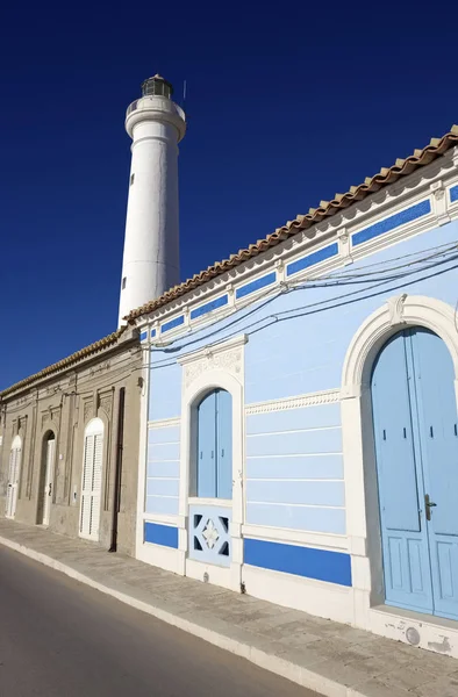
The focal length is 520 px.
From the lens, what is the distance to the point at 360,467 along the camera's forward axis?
5.40m

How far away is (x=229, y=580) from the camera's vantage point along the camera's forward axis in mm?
6961

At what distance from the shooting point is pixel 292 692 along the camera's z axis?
12.8 ft

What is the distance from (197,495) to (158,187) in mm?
10535

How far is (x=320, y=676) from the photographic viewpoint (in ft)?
12.8

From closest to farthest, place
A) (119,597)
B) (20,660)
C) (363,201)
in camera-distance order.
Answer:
(20,660) < (363,201) < (119,597)

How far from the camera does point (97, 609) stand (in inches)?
246

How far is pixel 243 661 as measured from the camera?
179 inches

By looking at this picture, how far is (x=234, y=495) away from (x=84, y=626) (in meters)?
2.49

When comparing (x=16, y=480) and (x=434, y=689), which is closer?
(x=434, y=689)

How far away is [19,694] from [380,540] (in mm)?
3490

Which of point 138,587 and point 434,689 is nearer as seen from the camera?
point 434,689

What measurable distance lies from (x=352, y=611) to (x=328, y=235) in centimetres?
415

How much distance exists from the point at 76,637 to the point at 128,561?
13.1 feet

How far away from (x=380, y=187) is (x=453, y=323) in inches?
65.3

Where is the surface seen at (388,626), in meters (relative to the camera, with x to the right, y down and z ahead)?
(1.50, 2.62, 4.84)

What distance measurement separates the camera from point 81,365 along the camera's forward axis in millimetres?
13062

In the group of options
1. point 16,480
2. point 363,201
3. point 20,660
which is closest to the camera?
point 20,660

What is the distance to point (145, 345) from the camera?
32.6 ft

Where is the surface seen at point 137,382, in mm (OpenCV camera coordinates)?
(-1780, 669, 10047)

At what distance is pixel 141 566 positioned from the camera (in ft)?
28.3

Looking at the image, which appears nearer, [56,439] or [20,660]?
[20,660]

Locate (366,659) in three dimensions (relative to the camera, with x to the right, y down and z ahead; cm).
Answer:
(114, 257, 426)
